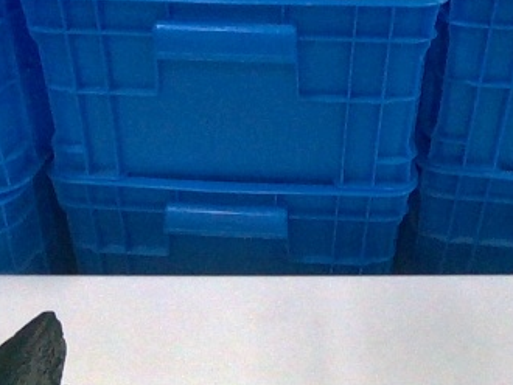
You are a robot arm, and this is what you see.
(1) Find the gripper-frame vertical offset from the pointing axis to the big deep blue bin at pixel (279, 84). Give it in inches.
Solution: 4.3 in down.
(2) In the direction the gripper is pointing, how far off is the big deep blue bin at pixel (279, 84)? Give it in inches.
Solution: Roughly 14.6 in.
